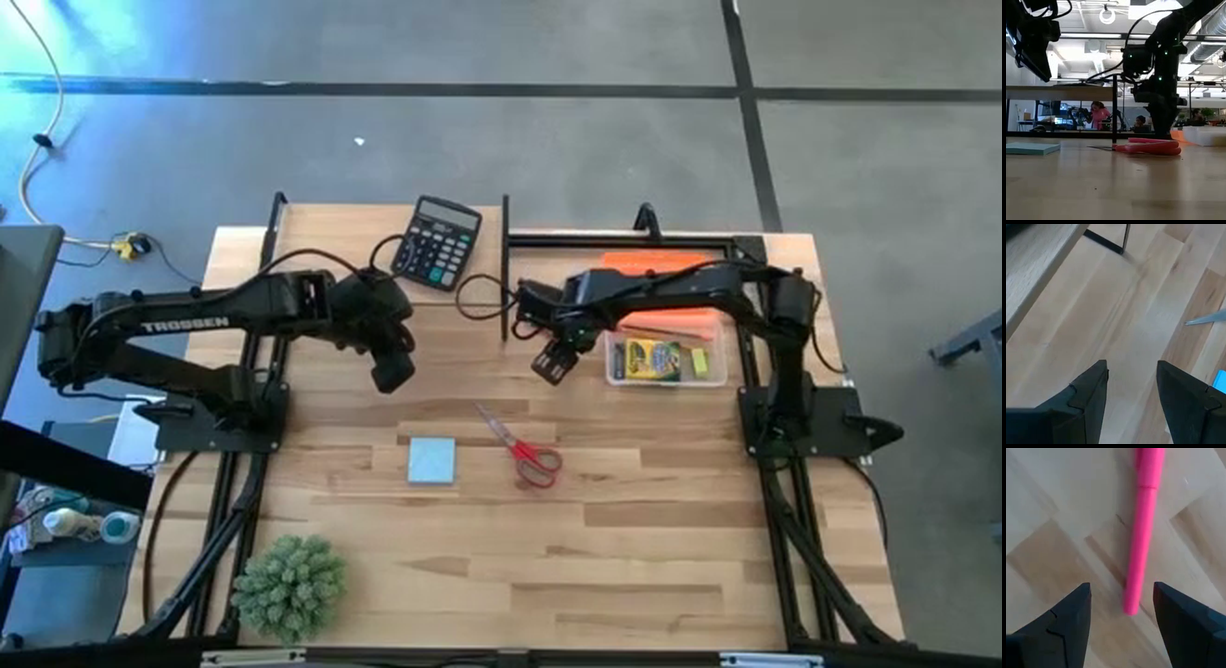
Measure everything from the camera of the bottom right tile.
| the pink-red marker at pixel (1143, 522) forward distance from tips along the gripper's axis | 0.021 m. |
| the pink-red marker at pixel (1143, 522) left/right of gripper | Right. |
